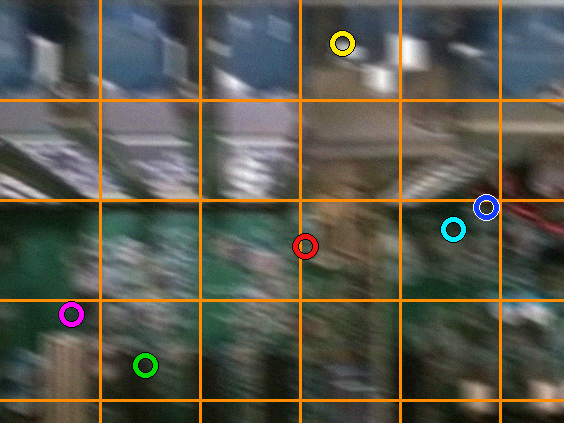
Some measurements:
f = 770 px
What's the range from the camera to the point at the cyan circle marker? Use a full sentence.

Relative to the camera, the point at the cyan circle marker sits at a depth of 241 mm.

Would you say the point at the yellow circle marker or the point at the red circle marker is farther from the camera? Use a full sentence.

Between the point at the yellow circle marker and the point at the red circle marker, the more distant from the lens is the point at the red circle marker.

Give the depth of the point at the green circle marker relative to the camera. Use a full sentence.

The point at the green circle marker is at a depth of 227 mm.

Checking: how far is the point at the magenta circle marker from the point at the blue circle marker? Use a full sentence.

The Euclidean distance from the point at the magenta circle marker to the point at the blue circle marker measures 132 mm.

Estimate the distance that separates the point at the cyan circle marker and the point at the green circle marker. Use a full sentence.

The Euclidean distance from the point at the cyan circle marker to the point at the green circle marker measures 104 mm.

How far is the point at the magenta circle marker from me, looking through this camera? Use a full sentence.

From the viewpoint of this photo, the point at the magenta circle marker is 231 mm away.

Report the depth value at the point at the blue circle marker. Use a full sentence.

Relative to the camera, the point at the blue circle marker sits at a depth of 242 mm.

